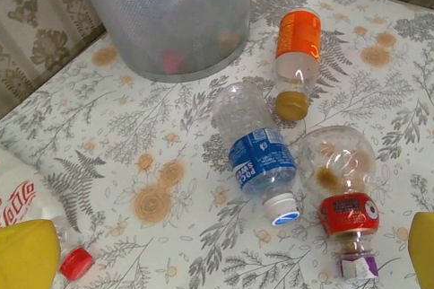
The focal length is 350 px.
* **fingertips → the red-labelled bottle at (342, 191):** 28.3 cm
* **the orange-labelled bottle at (297, 57) side-to-side offset:** right: 9.0 cm
* **fingertips to the orange-labelled bottle at (297, 57) along approach axis:** 35.5 cm
